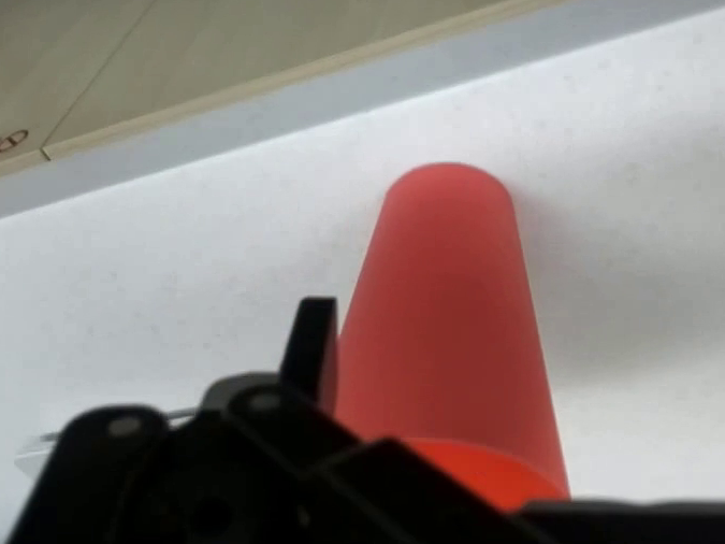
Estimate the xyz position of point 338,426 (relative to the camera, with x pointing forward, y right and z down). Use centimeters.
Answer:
(11.0, -0.3, 2.1)

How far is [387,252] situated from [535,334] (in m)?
0.061

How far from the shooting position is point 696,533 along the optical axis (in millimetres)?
92

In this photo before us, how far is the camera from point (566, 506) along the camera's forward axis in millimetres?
99

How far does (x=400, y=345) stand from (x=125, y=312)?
23.0cm

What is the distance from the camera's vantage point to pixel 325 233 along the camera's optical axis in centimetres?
36.6

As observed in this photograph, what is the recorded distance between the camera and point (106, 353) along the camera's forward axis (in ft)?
1.472

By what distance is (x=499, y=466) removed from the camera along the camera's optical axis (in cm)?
20.5

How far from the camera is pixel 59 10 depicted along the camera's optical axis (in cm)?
73.2

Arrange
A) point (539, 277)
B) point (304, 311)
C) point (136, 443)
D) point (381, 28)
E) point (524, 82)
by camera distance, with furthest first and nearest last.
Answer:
point (381, 28) → point (539, 277) → point (524, 82) → point (304, 311) → point (136, 443)

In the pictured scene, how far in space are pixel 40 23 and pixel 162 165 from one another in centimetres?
45.5

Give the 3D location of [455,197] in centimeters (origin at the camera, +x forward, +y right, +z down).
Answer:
(30.6, 3.7, -2.9)

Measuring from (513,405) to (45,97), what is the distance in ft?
1.458

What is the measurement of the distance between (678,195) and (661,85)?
0.055 m

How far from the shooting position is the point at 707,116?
0.299 metres

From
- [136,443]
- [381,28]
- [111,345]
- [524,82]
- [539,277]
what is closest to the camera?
[136,443]

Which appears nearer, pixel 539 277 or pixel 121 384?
pixel 539 277

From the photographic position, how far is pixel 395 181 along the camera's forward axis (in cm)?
34.1

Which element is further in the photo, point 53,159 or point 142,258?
point 53,159

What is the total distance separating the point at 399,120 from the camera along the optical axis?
1.048 feet

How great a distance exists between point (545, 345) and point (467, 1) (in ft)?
0.588

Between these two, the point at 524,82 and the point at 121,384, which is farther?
the point at 121,384

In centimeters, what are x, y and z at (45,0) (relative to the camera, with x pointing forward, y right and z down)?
(79.0, -31.3, -26.9)
